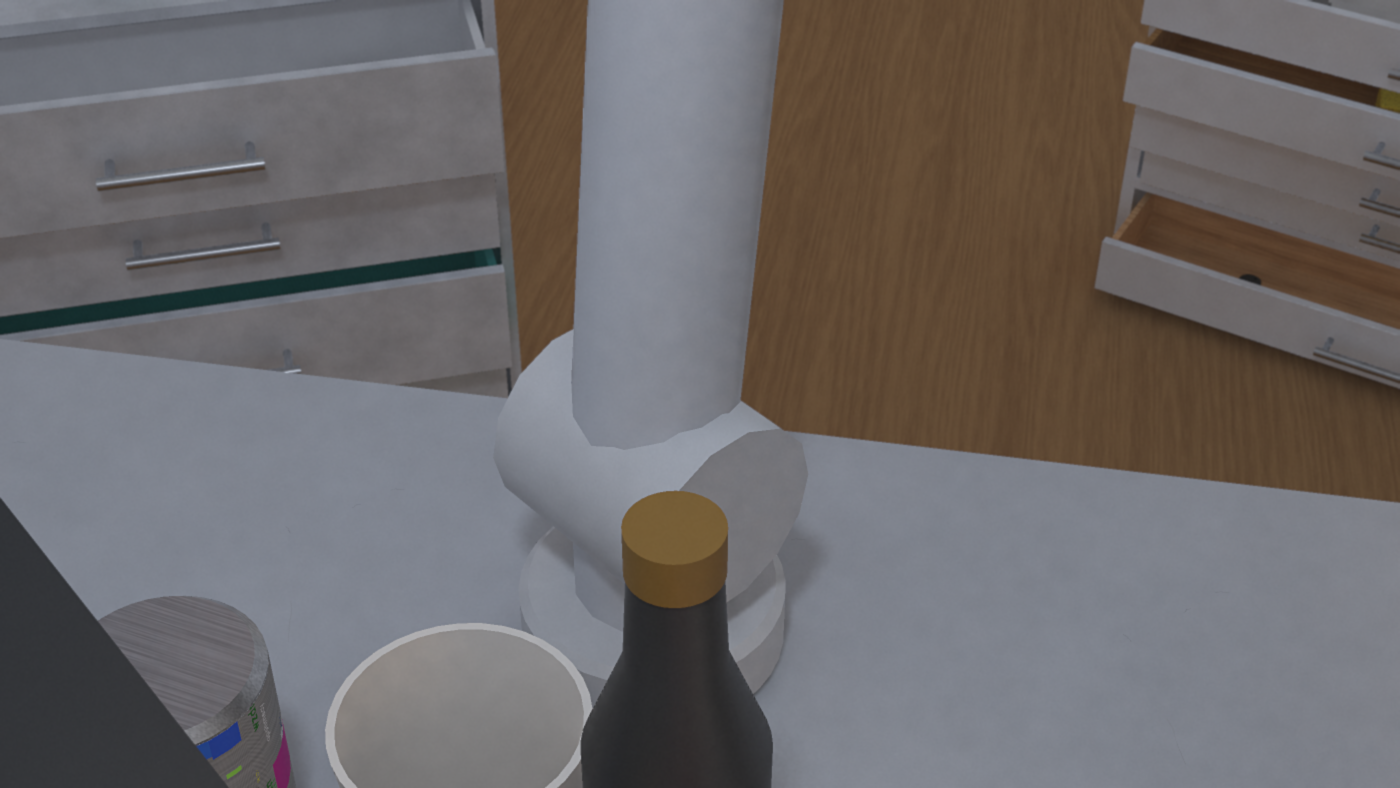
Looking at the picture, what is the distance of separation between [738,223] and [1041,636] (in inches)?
10.23

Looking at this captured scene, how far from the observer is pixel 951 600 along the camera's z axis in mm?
835

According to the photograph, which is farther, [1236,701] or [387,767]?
[1236,701]

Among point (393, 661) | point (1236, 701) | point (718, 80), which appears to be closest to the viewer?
point (718, 80)

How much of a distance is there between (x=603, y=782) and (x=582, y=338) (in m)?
0.19

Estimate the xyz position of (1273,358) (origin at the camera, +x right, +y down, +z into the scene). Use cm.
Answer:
(69.0, -4.3, 229.7)

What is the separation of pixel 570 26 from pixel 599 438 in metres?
2.28

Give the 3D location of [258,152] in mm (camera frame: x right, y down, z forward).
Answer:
(-363, -199, 1571)

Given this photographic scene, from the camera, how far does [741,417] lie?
719mm

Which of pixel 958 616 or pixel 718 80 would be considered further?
pixel 958 616

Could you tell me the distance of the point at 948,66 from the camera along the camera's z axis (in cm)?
282.8

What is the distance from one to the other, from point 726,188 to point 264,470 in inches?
13.55

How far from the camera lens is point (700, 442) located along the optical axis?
27.72 inches

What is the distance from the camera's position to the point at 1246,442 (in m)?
2.18

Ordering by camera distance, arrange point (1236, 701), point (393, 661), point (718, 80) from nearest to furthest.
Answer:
point (718, 80)
point (393, 661)
point (1236, 701)

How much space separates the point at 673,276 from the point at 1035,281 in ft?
5.92

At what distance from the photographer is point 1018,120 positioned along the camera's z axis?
2.71 metres

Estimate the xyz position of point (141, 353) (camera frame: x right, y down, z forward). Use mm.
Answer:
(-507, -37, 1734)

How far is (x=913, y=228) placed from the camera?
8.220 ft

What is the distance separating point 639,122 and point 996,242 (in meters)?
1.89

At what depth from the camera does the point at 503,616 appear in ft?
2.71

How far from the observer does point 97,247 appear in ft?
5.50
